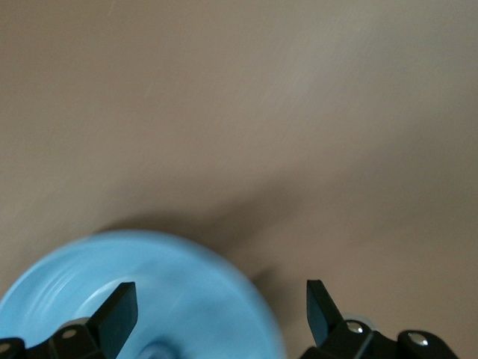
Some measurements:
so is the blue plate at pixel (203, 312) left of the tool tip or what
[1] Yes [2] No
1
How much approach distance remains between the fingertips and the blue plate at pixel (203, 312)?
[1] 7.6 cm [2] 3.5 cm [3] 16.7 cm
2
